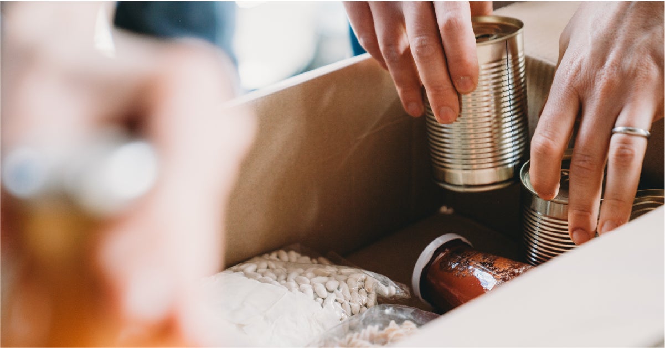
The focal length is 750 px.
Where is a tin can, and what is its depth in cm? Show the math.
Pixel: (486, 115)
Endpoints: (466, 191), (511, 19)
Apparent size = √((511 − 466)² + (191 − 19)²) = 178 px
True size ≈ 12.5 cm
Depth = focal length × true size ÷ apparent size = 750 × 12.5 ÷ 178 = 52.7 cm
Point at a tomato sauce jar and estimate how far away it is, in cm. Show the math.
Pixel: (459, 271)
Endpoints: (412, 278), (532, 266)
Apparent size = √((532 − 412)² + (278 − 266)²) = 121 px
True size ≈ 8.5 cm
Depth = focal length × true size ÷ apparent size = 750 × 8.5 ÷ 121 = 52.7 cm
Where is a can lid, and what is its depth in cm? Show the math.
Pixel: (428, 258)
Endpoints: (411, 287), (450, 233)
Apparent size = √((450 − 411)² + (287 − 233)²) = 67 px
True size ≈ 4.9 cm
Depth = focal length × true size ÷ apparent size = 750 × 4.9 ÷ 67 = 54.9 cm
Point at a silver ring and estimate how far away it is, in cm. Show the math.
Pixel: (632, 131)
Endpoints: (612, 129), (650, 133)
Apparent size = √((650 − 612)² + (133 − 129)²) = 38 px
True size ≈ 2.2 cm
Depth = focal length × true size ÷ apparent size = 750 × 2.2 ÷ 38 = 43.4 cm
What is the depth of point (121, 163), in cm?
53.3
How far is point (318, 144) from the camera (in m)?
0.596
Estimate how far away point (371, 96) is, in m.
0.614
